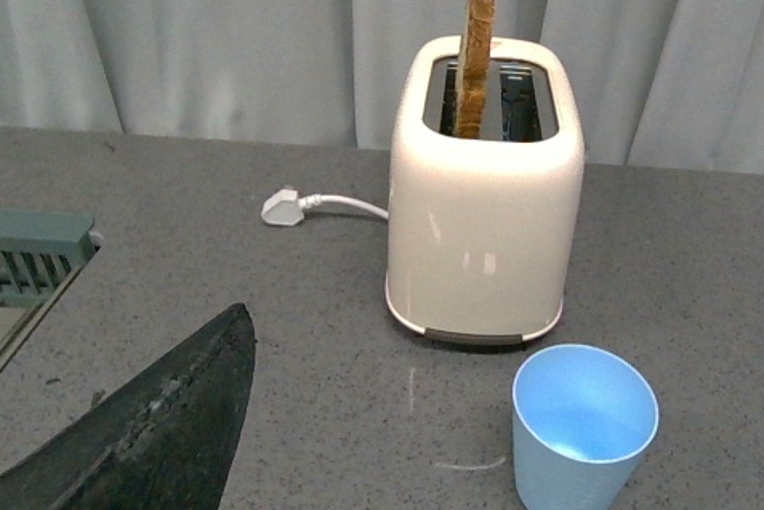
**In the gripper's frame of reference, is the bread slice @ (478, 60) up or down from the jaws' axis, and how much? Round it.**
Down by 5 centimetres

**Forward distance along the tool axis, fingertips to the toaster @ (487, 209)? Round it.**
Around 28 centimetres

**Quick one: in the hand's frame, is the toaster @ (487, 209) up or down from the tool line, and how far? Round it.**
Down by 14 centimetres

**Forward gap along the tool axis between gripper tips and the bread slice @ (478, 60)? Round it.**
Around 31 centimetres

